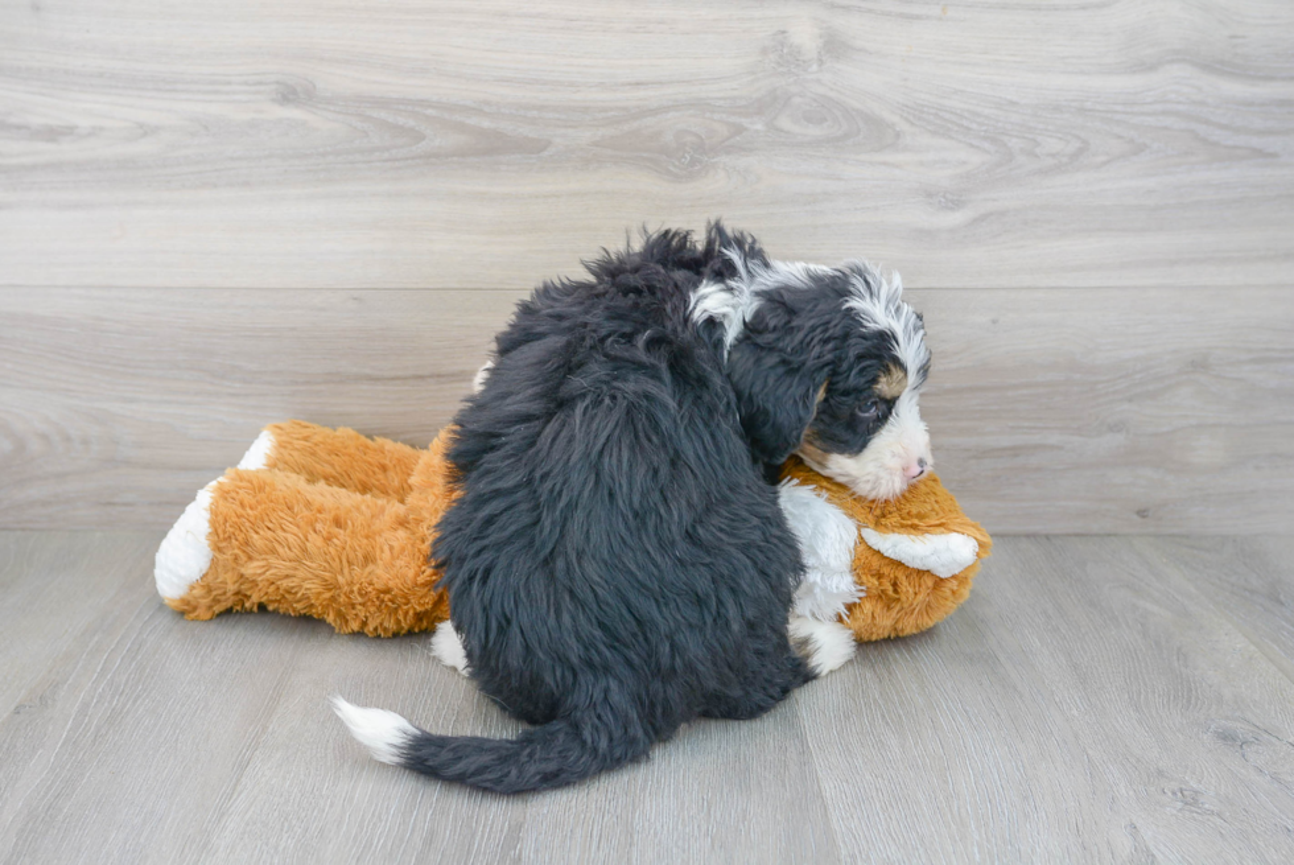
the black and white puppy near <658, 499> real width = 10.1 inches
